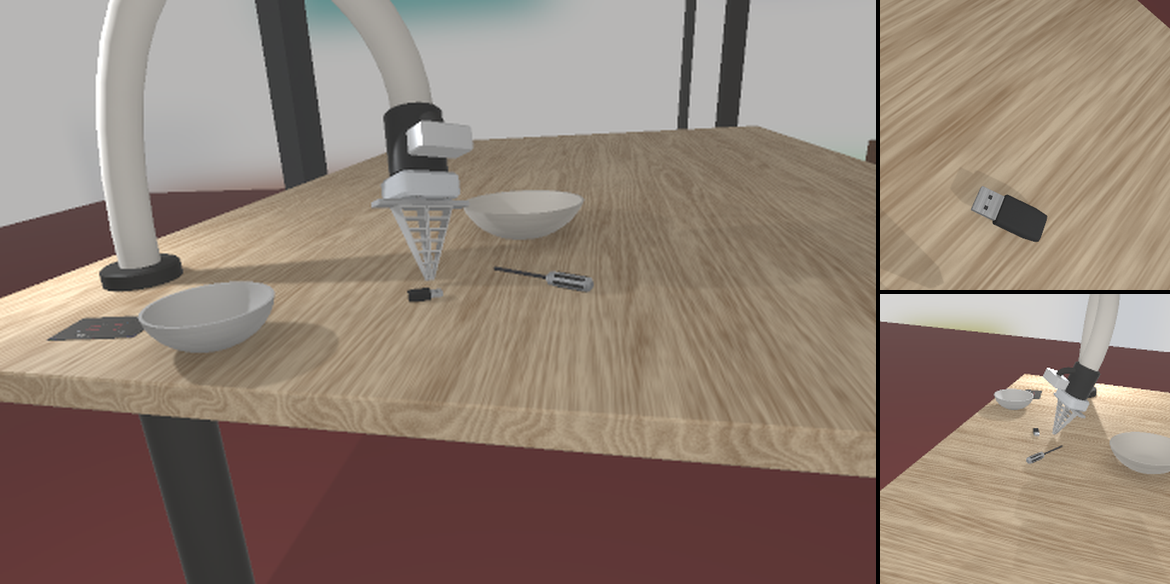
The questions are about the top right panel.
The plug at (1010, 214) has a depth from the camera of 12.6 cm.
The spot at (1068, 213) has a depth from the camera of 14.6 cm.
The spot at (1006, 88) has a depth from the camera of 15.9 cm.
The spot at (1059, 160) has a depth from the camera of 15.5 cm.
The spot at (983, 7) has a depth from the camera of 17.4 cm.
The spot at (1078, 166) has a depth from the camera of 15.8 cm.
